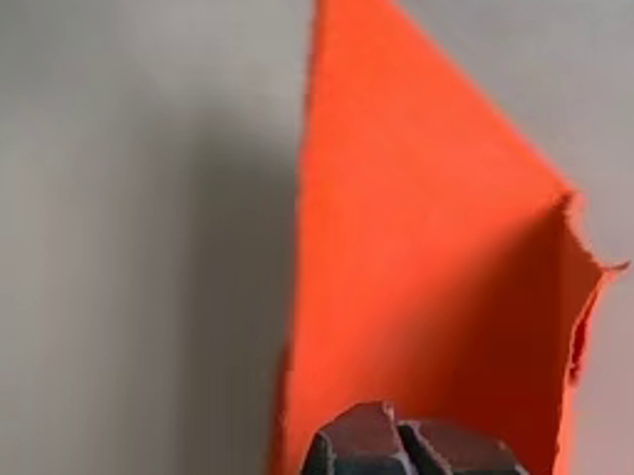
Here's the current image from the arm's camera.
How far away does the point at [573, 53] sit from the point where this was shot?
1) 18.6 cm 2) 11.9 cm
1
Need the farther of the point at [466, 352] and the point at [179, 21] from the camera.
1) the point at [179, 21] 2) the point at [466, 352]
1
Tell me the distance from the viewpoint to the point at [397, 439].
1) 8.1 cm 2) 16.6 cm 3) 34.3 cm 4) 70.9 cm
1
